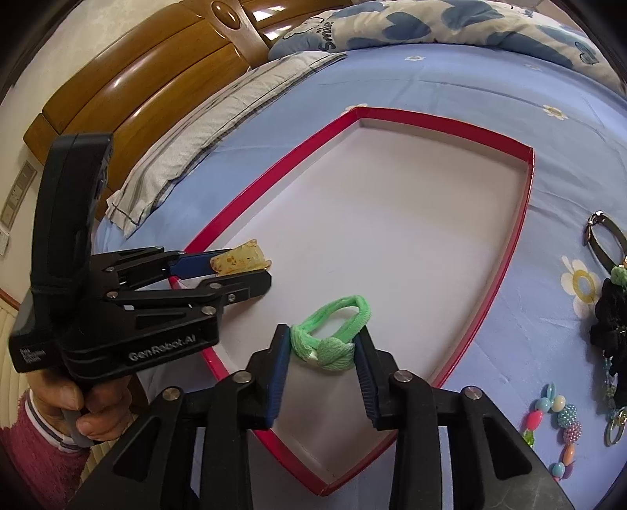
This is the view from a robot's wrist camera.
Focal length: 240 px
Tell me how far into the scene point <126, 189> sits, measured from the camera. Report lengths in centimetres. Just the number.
41.9
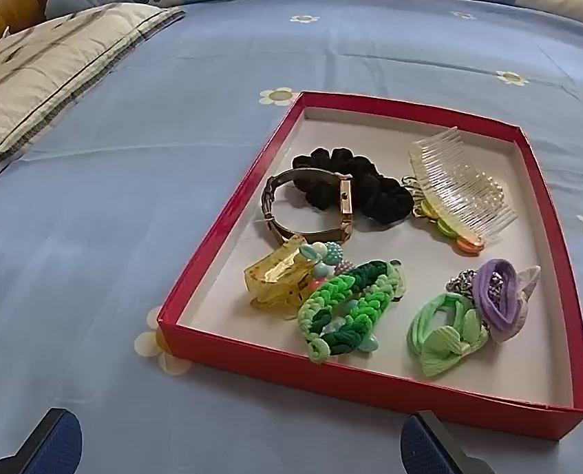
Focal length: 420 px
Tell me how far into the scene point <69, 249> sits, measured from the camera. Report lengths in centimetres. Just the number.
27.7
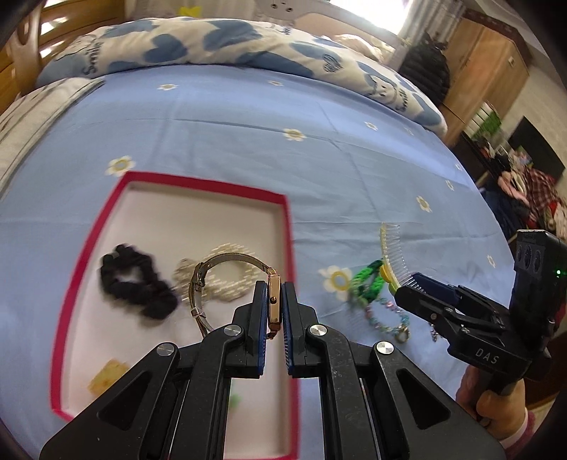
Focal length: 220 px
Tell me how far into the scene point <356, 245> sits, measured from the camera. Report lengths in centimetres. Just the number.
28.6
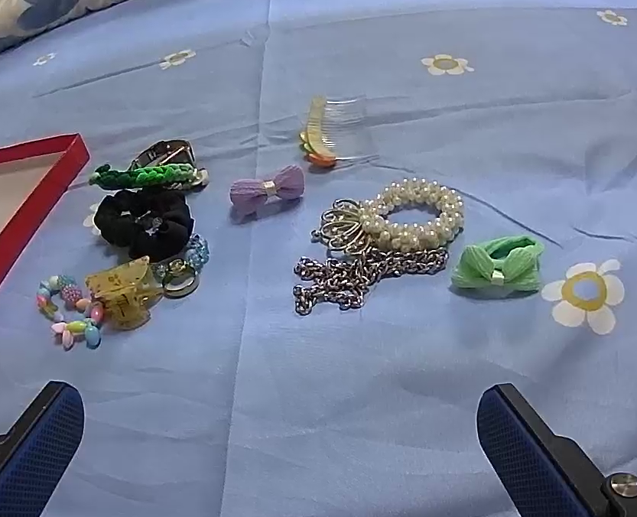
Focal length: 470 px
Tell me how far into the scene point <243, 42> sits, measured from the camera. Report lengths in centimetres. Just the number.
53.6
